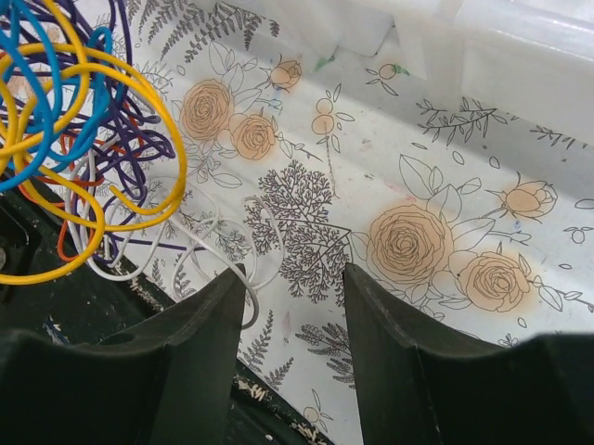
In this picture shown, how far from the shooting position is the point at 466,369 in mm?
44

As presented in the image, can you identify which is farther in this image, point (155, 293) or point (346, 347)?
point (155, 293)

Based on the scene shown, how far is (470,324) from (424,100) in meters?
0.11

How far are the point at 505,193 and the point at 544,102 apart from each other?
0.04m

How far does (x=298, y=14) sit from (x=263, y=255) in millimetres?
122

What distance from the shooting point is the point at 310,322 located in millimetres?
196

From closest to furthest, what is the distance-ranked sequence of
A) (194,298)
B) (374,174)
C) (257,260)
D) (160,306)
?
(194,298)
(374,174)
(257,260)
(160,306)

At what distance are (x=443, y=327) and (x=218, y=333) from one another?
2.29 inches

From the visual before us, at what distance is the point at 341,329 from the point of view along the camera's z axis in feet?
0.62

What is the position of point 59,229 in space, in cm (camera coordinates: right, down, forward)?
(-18.8, 0.2, 28.6)

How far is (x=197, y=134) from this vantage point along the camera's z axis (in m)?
0.23

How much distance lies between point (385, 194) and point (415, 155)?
24 millimetres

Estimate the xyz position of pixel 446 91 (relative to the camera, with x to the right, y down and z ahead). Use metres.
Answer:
(0.063, -0.057, 0.153)

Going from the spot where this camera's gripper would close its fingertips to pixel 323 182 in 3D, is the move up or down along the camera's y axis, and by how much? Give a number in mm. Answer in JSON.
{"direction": "up", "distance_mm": 43}

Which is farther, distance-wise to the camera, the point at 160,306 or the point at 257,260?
the point at 160,306

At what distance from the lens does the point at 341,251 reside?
0.19 meters

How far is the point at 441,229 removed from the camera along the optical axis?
17.2cm

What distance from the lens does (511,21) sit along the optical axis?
3.71 inches

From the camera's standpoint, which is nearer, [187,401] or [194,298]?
[187,401]

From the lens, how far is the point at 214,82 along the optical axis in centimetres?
22.7

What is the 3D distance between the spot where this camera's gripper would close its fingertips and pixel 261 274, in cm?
6.3

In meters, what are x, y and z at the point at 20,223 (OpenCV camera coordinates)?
(-0.227, -0.002, 0.296)

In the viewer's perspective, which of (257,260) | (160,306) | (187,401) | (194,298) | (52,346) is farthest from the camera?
(160,306)

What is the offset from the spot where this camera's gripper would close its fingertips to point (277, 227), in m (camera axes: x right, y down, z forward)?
(-0.010, -0.019, 0.057)

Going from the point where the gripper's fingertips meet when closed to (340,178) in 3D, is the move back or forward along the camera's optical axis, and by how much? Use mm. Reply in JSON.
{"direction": "forward", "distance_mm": 43}

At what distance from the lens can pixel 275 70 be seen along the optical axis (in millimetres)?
210

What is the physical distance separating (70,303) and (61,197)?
81 millimetres
